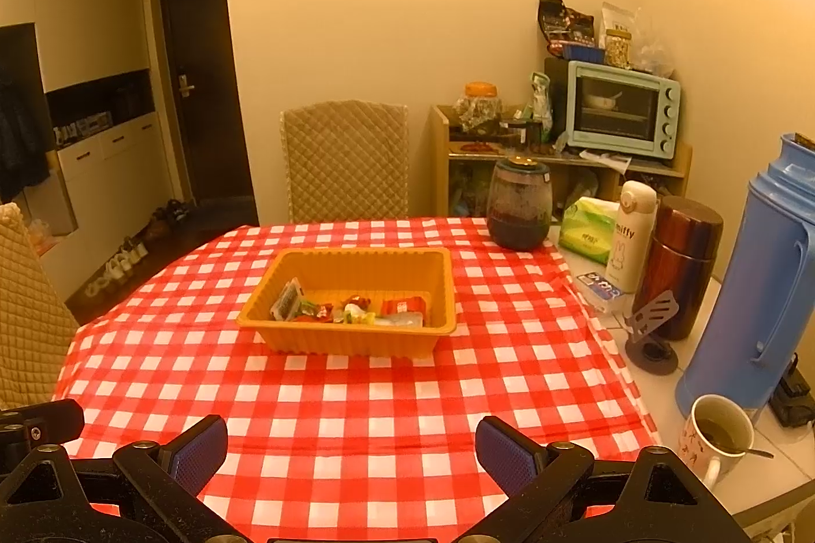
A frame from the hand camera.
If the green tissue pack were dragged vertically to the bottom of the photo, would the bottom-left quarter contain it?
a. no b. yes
a
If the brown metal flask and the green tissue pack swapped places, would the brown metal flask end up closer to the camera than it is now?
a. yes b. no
b
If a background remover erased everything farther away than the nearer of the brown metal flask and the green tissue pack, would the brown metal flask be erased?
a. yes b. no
b
